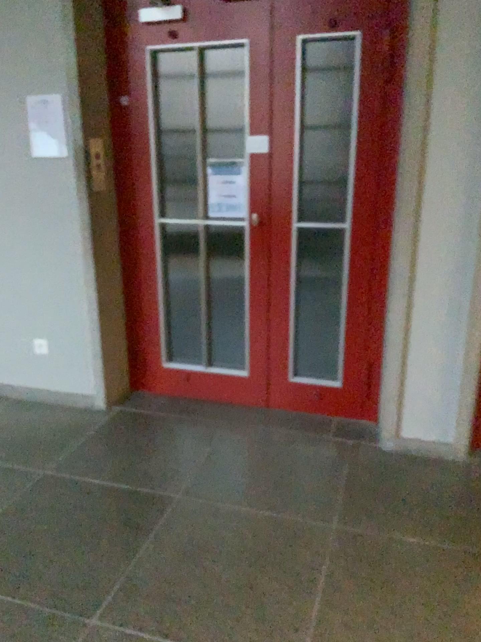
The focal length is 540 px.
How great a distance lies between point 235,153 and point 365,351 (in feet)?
4.09

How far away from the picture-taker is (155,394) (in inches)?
130

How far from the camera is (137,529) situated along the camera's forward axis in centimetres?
213

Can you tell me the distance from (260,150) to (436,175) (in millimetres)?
887

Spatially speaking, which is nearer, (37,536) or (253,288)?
(37,536)

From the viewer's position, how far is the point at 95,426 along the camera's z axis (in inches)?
116

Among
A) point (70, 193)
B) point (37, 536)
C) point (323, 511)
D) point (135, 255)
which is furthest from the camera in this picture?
point (135, 255)

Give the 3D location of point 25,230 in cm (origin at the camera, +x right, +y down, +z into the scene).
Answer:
(-120, -47, 304)

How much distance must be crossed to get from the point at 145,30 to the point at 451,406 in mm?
2412

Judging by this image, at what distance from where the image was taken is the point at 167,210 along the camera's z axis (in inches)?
120

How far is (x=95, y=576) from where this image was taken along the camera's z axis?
1893 millimetres

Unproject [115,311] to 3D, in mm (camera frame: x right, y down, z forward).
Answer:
(-726, -17, 3160)

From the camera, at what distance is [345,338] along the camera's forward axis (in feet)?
9.44

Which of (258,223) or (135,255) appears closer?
(258,223)

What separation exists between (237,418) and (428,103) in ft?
6.06

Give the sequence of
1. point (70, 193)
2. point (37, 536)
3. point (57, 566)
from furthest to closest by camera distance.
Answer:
point (70, 193) → point (37, 536) → point (57, 566)

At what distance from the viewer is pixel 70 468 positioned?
8.33 ft

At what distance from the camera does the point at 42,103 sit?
9.11ft

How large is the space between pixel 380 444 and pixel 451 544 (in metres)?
0.71

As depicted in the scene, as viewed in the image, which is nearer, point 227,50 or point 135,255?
point 227,50

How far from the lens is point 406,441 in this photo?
8.82 feet

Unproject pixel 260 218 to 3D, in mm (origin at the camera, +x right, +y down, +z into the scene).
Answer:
(111, -504, 2852)

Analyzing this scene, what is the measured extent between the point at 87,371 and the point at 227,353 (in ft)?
2.81
